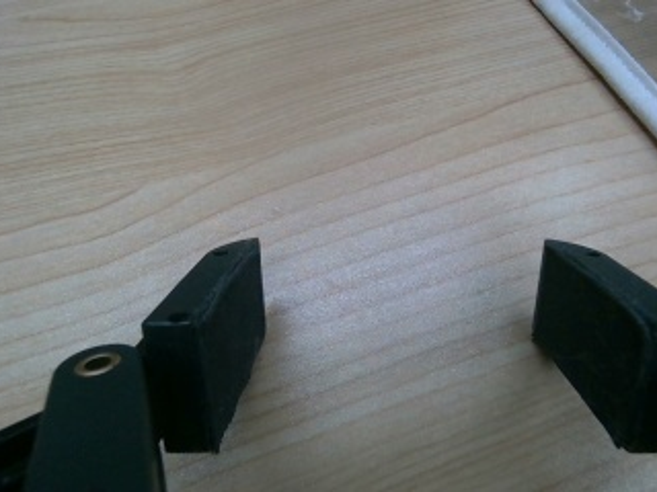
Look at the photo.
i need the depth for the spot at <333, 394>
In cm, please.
13.2 cm
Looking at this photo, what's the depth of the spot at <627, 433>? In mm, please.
74 mm
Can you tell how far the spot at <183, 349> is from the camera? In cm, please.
6.9 cm
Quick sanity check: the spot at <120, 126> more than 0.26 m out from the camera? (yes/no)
no
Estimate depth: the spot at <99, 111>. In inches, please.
7.6 in
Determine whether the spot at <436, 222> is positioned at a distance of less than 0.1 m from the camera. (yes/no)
no
